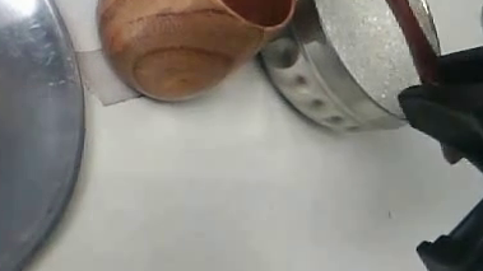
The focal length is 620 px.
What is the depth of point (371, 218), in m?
0.431
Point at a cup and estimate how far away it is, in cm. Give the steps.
Location: (187, 12)
Endpoints: (98, 23), (286, 23)
Apparent span = 286 - 98 = 188 px
Real span ~ 8.6 cm
Distance from the camera = focal length * real span / apparent span = 620 * 8.6 / 188 = 28.4 cm
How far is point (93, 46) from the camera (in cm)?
31.0
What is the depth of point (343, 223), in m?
0.408
